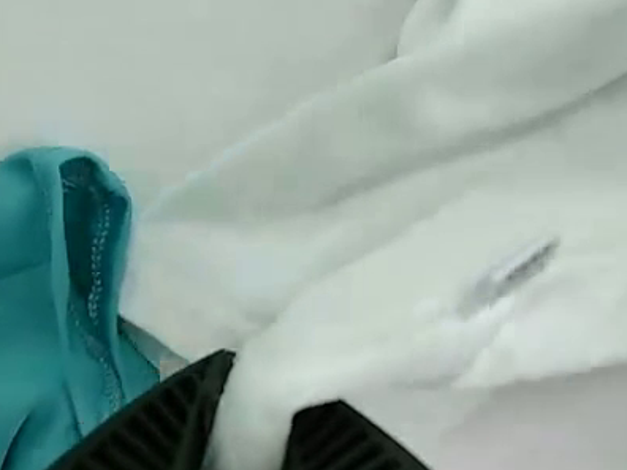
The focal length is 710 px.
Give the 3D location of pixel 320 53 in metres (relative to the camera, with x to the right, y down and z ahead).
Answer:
(0.002, -0.051, 0.205)

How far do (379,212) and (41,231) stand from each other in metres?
0.098

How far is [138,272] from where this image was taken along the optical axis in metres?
0.224

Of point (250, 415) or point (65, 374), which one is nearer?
point (250, 415)

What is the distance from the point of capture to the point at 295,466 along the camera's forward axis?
0.348 feet

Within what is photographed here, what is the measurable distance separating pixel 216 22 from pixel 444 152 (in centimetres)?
7.4

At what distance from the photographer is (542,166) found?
20.2 cm

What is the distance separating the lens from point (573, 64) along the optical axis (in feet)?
0.645

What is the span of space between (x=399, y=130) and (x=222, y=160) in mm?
53

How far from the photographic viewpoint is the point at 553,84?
19.8 cm

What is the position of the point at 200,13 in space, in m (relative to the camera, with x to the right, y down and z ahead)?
(-0.032, -0.062, 0.204)

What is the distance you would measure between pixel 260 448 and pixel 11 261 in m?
0.125

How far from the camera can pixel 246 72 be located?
20.7cm

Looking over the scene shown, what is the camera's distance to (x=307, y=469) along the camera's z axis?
0.337 ft

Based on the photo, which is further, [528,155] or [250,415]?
[528,155]

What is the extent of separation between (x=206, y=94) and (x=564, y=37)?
0.099 meters

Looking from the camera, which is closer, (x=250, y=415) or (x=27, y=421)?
(x=250, y=415)

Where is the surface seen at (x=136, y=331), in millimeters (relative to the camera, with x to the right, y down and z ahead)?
(-57, 31, 230)

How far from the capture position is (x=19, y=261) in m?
0.208

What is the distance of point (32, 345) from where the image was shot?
0.208 metres

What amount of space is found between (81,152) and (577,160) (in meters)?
0.134
